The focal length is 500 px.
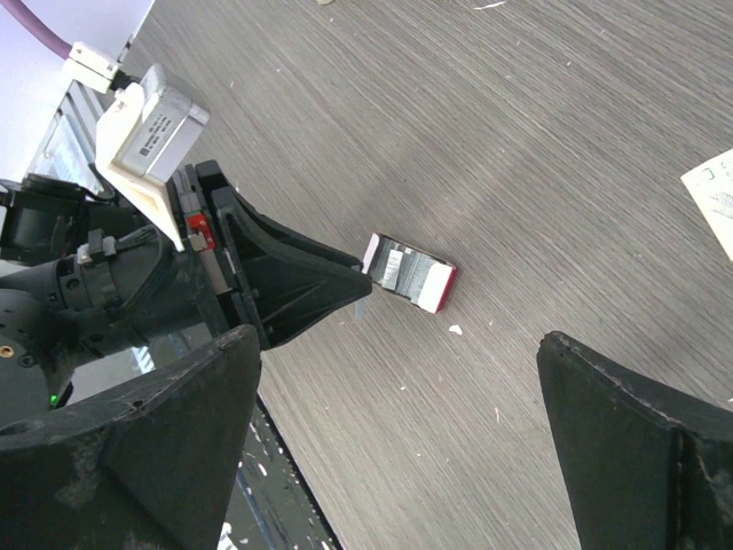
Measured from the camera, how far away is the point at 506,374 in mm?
326

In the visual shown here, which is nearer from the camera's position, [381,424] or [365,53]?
[381,424]

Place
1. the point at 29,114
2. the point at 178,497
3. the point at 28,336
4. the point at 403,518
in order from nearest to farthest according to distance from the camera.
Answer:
the point at 178,497
the point at 28,336
the point at 403,518
the point at 29,114

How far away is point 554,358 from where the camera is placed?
12.9cm

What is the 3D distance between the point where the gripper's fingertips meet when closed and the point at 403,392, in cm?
23.6

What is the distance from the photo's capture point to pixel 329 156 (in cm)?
44.4

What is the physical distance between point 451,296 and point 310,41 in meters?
0.284

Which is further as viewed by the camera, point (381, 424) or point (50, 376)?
point (381, 424)

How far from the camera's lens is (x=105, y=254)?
0.259 metres

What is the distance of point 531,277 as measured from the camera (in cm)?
32.3

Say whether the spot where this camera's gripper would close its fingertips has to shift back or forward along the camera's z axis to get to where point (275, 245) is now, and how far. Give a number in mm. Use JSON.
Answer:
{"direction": "forward", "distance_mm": 126}

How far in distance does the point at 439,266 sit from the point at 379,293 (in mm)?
64

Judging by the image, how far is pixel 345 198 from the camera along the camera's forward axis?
1.404ft

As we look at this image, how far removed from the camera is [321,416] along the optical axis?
0.419 metres

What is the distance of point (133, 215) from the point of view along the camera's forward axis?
584mm

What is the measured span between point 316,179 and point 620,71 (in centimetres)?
25.6

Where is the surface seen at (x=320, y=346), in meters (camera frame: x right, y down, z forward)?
(-0.039, 0.061, 0.428)

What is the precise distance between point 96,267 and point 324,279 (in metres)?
0.120

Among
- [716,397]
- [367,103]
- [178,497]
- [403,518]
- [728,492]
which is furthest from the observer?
[367,103]

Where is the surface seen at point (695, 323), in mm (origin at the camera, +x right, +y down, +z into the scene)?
(186, 27, 263)

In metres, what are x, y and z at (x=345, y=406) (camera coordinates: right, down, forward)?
(-0.016, 0.107, 0.405)

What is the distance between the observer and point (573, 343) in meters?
0.122

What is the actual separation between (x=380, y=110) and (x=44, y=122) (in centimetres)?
62.1

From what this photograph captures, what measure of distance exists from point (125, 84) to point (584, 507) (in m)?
0.253

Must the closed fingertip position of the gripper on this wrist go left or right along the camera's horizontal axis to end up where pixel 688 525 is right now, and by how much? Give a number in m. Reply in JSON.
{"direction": "right", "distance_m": 0.037}

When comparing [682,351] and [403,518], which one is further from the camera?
[403,518]

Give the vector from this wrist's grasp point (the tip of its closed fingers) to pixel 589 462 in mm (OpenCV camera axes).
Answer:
(40, 22, -44)
